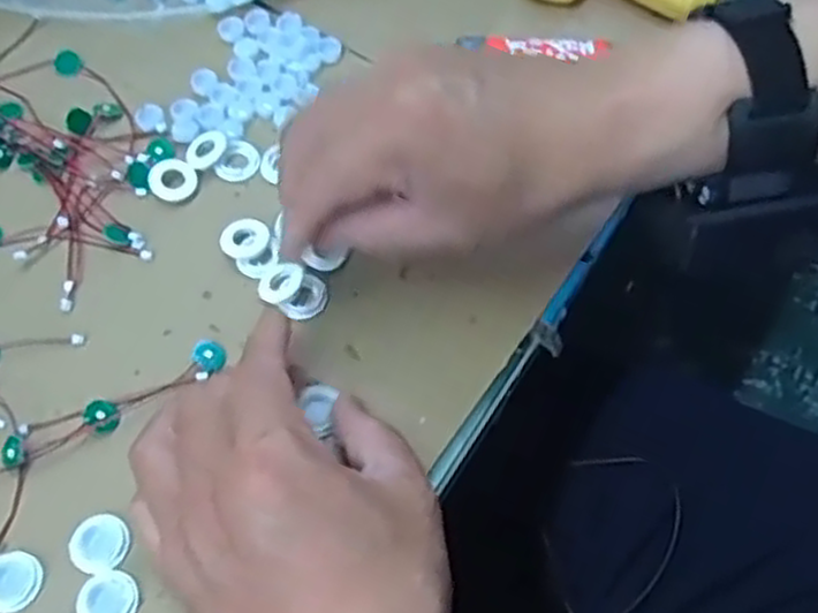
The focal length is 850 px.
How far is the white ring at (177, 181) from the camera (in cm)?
42.5
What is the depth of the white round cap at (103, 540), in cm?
34.1
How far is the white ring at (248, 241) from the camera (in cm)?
40.8
